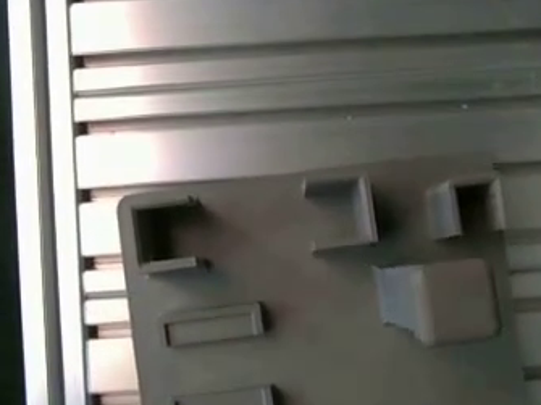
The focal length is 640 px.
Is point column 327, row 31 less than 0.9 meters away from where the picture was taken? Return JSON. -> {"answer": true}
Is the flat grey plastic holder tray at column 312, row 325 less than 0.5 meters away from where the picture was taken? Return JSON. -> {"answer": true}
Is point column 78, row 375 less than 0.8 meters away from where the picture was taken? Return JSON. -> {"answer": true}
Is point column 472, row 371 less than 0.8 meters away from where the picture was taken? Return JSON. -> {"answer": true}
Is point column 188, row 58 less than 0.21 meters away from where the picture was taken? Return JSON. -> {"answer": false}
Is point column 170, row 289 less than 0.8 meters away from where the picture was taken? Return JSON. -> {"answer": true}
